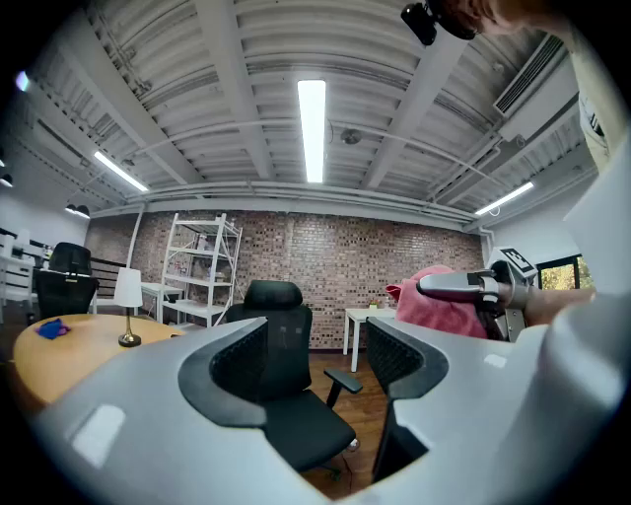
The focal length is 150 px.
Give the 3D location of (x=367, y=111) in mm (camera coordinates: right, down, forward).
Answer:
(552, -1504, 1277)

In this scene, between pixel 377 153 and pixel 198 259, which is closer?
pixel 377 153

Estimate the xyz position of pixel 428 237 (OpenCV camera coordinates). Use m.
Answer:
(2.297, -0.194, 2.677)

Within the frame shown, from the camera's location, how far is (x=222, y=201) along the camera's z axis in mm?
2565

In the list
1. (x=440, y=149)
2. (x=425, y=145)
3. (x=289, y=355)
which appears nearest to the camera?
(x=289, y=355)

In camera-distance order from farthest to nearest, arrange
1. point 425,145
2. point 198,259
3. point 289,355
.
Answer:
point 198,259 > point 425,145 > point 289,355

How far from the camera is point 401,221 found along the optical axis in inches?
106.17

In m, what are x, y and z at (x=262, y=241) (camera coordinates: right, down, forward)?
(-0.934, -0.093, 2.443)

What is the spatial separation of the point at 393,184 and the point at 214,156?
10.354ft

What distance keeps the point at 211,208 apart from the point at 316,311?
107.79 inches

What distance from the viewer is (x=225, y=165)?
216.1 cm

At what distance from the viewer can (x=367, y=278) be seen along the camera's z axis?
2.408 m

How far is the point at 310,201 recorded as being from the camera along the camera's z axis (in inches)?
104.90

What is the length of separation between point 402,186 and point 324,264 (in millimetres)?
2051

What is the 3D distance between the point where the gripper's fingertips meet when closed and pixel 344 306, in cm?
239.6

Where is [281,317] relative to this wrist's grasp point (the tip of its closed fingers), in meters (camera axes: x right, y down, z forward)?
(-0.231, 0.382, 0.745)

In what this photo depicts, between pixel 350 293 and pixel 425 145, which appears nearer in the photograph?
pixel 425 145

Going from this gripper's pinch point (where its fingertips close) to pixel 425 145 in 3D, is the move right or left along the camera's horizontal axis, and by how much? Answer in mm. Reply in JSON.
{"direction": "right", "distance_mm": 1139}

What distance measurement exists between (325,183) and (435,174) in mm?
1929

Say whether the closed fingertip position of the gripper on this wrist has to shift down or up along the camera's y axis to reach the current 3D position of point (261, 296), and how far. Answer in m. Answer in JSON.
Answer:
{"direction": "down", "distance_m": 0.231}

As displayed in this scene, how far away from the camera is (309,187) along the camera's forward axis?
2189 millimetres

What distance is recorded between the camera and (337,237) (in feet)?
8.349

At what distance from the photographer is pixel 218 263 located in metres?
2.275

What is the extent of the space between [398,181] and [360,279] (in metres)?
1.863

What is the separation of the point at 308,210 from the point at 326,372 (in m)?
2.375

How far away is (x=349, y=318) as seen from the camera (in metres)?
2.224

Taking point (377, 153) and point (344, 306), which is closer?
point (377, 153)
